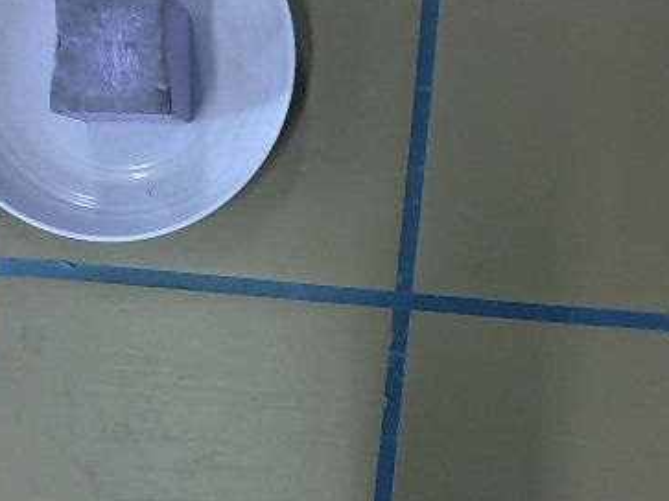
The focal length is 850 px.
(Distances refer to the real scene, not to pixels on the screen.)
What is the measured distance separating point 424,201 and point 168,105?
0.15 metres

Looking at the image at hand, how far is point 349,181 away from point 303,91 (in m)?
0.06

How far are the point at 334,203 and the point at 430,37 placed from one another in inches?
4.29

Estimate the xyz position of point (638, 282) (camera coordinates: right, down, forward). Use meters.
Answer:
(0.177, 0.019, 0.488)

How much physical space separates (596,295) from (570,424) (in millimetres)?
77

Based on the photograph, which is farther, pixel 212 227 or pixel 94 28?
pixel 212 227

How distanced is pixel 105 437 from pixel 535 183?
288 millimetres

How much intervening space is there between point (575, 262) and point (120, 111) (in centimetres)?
26.4

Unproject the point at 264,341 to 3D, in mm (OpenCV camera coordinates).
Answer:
(-40, 53, 495)

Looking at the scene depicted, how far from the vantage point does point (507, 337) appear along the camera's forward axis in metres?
0.49

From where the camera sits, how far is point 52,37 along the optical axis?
1.586ft

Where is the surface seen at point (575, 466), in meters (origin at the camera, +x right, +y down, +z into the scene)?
(0.142, 0.128, 0.496)

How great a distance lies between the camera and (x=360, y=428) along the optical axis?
1.631ft

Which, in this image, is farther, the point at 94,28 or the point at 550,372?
the point at 550,372

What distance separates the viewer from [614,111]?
0.48m

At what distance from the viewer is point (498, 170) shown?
486 millimetres

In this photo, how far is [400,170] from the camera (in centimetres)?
48.7

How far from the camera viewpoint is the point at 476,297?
491 millimetres

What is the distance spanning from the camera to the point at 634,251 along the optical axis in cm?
48.7

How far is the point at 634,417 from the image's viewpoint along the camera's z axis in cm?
49.3
